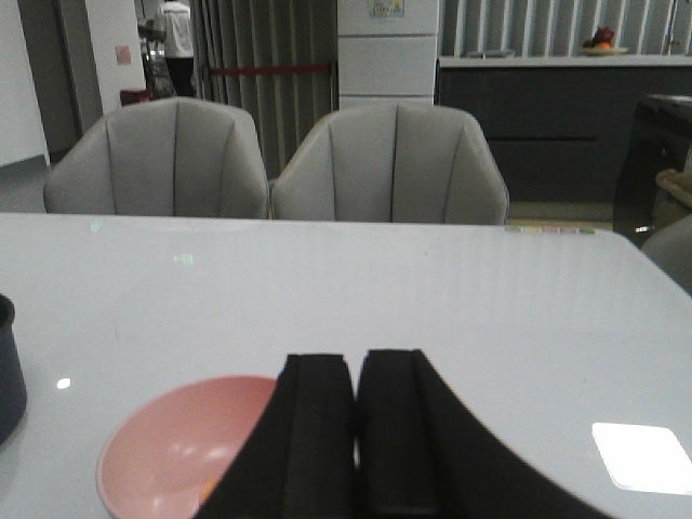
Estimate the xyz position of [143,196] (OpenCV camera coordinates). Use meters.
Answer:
(-0.456, -0.116, 1.219)

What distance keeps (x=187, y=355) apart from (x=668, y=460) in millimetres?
408

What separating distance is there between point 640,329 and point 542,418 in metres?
0.210

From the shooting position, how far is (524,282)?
26.33 inches

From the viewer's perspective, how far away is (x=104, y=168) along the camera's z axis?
1.187 metres

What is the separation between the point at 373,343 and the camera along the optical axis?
535mm

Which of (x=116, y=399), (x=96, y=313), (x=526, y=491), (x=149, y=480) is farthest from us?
(x=96, y=313)

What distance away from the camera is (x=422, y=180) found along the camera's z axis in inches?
44.73

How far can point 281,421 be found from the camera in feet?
0.287

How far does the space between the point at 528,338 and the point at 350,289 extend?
214mm

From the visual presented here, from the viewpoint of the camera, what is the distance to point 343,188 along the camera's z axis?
1.162m

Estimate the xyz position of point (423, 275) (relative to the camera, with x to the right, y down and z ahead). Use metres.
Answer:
(0.104, 0.036, 0.693)

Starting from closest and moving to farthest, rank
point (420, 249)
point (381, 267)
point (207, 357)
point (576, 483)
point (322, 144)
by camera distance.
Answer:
point (576, 483) < point (207, 357) < point (381, 267) < point (420, 249) < point (322, 144)

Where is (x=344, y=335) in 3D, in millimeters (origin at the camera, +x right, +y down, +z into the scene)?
(1, 91, 549)

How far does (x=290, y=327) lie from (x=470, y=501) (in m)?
0.507

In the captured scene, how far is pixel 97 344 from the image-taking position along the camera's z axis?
53.6cm

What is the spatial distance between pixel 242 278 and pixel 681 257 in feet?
1.952

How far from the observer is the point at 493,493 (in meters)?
0.069

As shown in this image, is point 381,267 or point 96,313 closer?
point 96,313

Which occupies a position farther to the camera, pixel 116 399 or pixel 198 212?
pixel 198 212

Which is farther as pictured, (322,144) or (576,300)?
(322,144)

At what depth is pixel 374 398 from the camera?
0.097 metres

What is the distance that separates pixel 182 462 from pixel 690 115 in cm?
182.8
